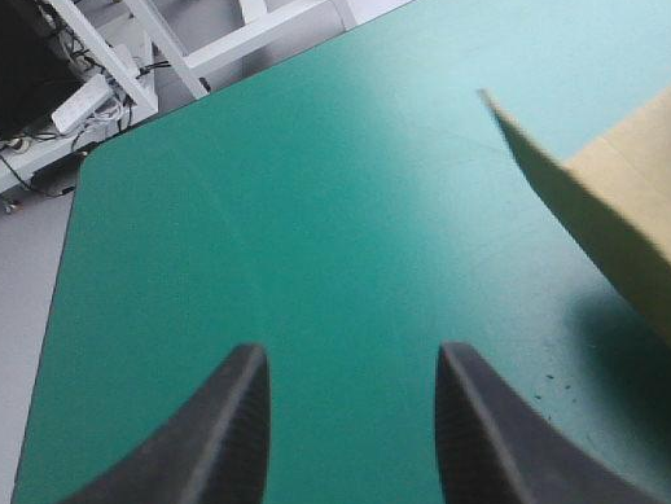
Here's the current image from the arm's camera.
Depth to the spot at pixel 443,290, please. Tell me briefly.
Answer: Somewhere near 436 millimetres.
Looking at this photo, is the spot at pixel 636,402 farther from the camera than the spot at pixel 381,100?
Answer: no
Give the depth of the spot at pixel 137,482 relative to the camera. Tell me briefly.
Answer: Around 76 millimetres.
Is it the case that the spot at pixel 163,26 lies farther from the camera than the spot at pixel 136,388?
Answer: yes
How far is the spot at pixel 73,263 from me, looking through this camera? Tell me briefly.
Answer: Somewhere near 636 millimetres.
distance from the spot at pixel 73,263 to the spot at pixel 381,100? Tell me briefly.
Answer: About 338 millimetres, straight-line.
